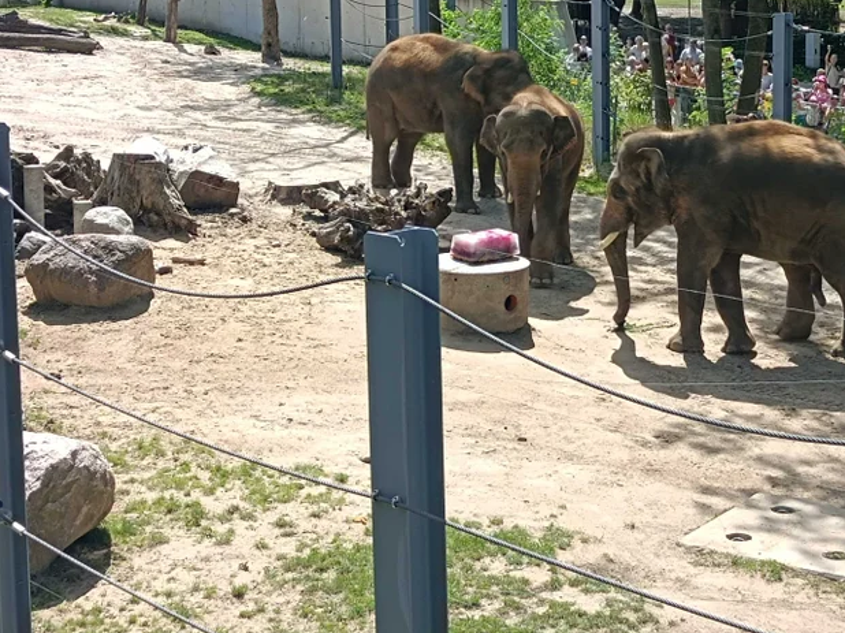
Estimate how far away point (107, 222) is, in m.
11.49
